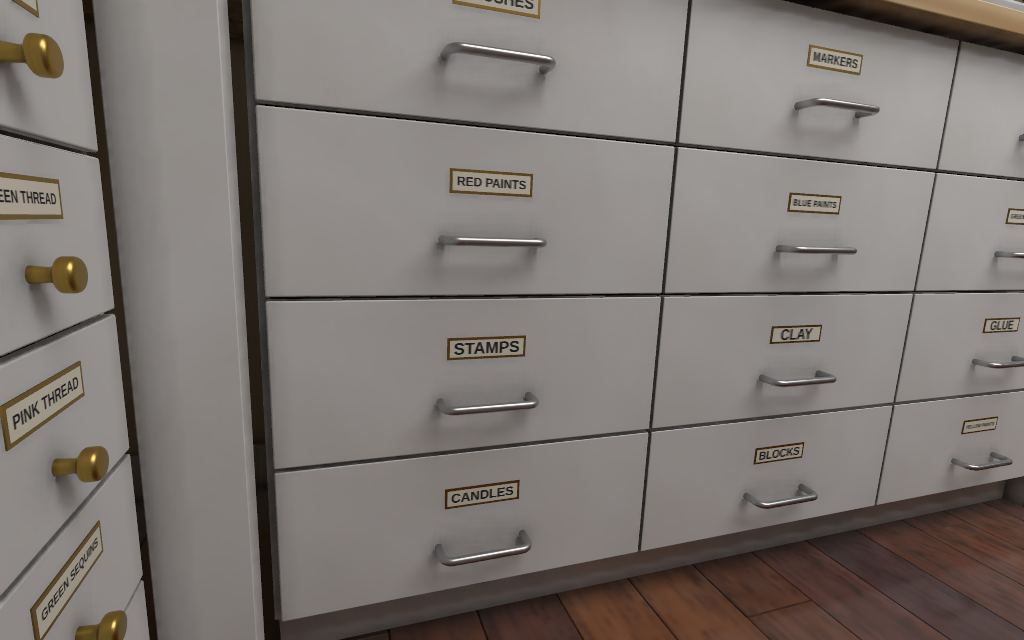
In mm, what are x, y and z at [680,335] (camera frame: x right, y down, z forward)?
(227, 21, 698)

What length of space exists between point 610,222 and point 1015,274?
81.0 cm

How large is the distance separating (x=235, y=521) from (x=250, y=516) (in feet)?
0.046

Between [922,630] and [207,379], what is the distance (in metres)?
0.986

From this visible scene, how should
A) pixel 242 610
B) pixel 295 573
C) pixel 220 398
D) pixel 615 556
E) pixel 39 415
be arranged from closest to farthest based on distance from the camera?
pixel 39 415 → pixel 220 398 → pixel 242 610 → pixel 295 573 → pixel 615 556

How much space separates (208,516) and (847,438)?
0.910m

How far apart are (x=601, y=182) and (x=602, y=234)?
0.062 m

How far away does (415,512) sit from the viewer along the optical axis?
0.621 m

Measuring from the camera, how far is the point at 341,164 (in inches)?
20.58

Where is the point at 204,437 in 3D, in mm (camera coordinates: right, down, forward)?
(-294, 112, 494)

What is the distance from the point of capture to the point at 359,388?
571mm

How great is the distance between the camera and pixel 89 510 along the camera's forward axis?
1.248ft

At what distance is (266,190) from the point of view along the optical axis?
505 mm

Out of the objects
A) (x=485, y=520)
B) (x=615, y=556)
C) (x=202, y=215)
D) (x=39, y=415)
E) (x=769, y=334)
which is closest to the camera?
(x=39, y=415)

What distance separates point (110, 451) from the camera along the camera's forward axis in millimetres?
418

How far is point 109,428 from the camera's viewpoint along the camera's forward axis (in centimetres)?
41.7

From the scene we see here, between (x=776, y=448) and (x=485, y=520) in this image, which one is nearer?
(x=485, y=520)

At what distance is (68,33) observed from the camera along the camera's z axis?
14.48 inches

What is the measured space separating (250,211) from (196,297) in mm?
565

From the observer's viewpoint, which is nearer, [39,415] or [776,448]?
[39,415]

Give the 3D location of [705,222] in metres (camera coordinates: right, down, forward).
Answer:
(0.253, -0.128, 0.677)

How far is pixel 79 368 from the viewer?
36.8cm

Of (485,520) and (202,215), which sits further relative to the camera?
(485,520)
